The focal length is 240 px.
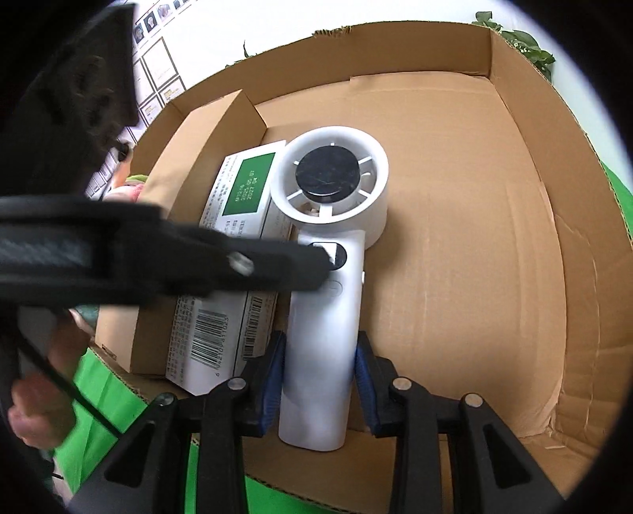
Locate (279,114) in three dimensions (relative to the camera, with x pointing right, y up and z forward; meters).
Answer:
(-0.042, 0.177, 0.230)

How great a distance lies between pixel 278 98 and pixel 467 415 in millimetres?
344

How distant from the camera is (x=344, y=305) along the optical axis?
11.1 centimetres

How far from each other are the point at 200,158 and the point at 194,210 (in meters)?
0.044

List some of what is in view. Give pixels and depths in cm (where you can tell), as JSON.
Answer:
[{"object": "open carton", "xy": [494, 245]}, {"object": "green cloth", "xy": [106, 395]}, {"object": "fan", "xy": [328, 300], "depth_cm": 11.1}, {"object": "white box", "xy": [227, 318]}]

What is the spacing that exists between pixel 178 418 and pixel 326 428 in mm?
66

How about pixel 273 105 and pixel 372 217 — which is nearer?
pixel 372 217

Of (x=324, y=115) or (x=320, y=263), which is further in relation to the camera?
(x=324, y=115)

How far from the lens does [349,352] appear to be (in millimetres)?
110

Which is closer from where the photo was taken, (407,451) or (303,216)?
(407,451)

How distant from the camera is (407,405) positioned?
69 mm

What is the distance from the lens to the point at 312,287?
0.103 meters

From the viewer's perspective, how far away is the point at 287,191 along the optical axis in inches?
4.71

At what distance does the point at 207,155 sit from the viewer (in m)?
0.169

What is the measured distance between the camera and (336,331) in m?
0.109

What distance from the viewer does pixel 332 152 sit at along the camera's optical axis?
11.3 cm

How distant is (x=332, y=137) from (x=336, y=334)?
100 millimetres

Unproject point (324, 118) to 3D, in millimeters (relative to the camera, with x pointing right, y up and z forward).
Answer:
(7, 147, 201)
